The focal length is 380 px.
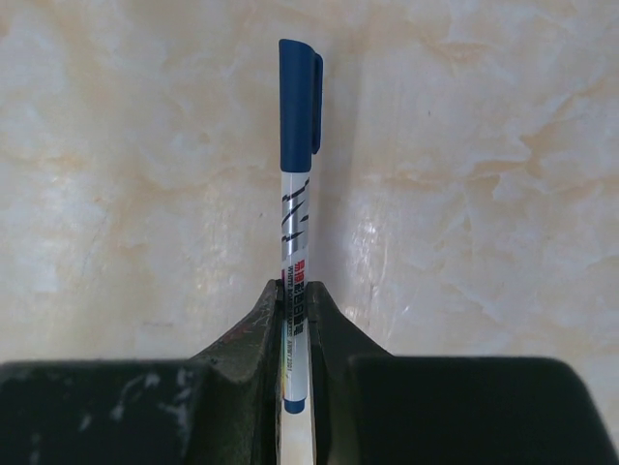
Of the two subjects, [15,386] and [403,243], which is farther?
[403,243]

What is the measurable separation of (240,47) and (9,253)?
131mm

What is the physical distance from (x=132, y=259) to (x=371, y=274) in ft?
0.34

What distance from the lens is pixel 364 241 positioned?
0.16 meters

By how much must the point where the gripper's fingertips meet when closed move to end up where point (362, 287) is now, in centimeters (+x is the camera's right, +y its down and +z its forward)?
(2.7, 0.3, 1.9)

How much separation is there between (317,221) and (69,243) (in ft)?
0.35

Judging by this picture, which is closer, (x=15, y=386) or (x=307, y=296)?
(x=15, y=386)

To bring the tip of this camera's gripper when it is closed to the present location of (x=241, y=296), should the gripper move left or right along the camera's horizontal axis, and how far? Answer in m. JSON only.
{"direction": "left", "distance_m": 0.026}

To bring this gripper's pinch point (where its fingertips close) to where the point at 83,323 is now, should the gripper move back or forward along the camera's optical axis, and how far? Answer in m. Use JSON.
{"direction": "forward", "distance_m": 0.020}

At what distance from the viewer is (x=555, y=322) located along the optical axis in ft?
0.57

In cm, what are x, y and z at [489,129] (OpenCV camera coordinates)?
(7.4, -4.4, 15.4)

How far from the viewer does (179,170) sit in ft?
0.51

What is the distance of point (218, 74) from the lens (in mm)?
148

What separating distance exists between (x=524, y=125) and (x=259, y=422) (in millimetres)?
154

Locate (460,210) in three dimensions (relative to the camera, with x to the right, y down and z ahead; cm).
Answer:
(6.5, -1.1, 16.2)

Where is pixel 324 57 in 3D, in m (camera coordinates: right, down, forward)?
(0.006, -0.069, 0.147)

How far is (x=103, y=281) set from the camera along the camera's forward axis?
6.51 inches

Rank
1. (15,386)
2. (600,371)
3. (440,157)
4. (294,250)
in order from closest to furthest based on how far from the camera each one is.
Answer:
(15,386)
(294,250)
(440,157)
(600,371)

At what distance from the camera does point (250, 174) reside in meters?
0.16

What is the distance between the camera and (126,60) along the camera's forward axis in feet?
0.48

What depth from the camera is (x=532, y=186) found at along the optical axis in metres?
0.16

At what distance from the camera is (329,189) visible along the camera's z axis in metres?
0.16

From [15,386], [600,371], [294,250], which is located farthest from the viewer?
[600,371]

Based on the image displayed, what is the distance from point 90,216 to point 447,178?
151 mm

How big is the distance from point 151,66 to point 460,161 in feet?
0.43

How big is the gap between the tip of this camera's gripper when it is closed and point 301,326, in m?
0.02

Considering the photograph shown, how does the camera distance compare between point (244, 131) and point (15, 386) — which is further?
point (244, 131)
